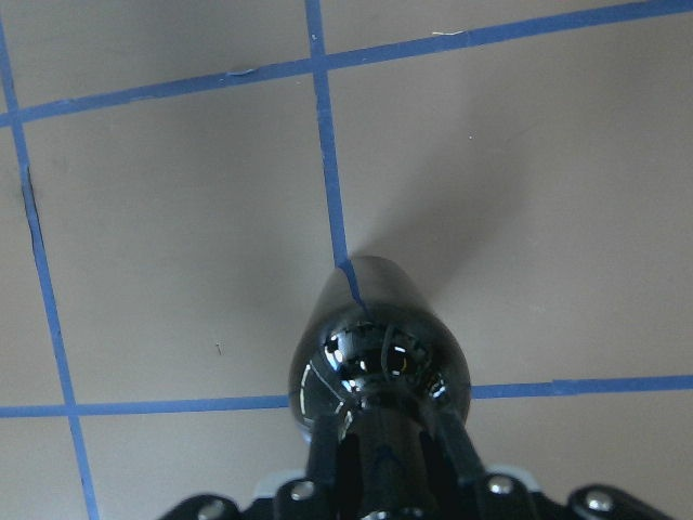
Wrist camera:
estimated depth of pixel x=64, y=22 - 36.3 cm.
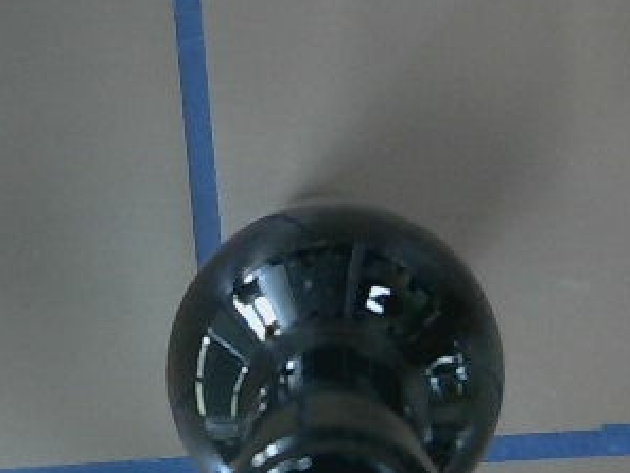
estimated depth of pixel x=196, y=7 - 35.1 cm.
